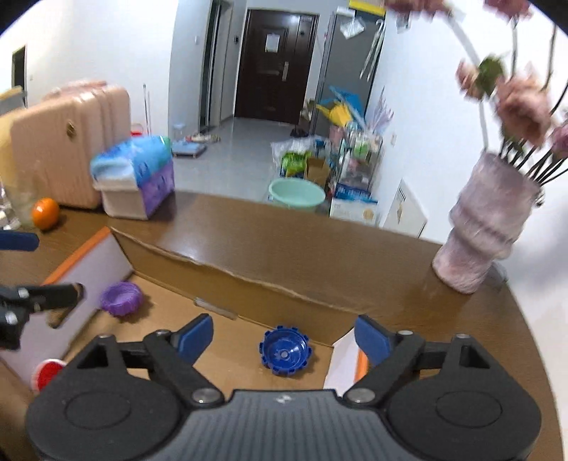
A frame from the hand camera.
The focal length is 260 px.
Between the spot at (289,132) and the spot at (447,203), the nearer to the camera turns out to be the spot at (447,203).
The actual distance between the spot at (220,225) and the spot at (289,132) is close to 3987 millimeters.
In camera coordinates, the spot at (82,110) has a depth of 286 millimeters.
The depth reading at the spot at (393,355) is 75 millimeters.
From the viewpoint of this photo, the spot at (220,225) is 442 millimeters away.
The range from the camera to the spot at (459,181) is 751 millimeters.
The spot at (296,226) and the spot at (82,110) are 442 millimeters apart.
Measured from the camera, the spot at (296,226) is 469 millimeters away.
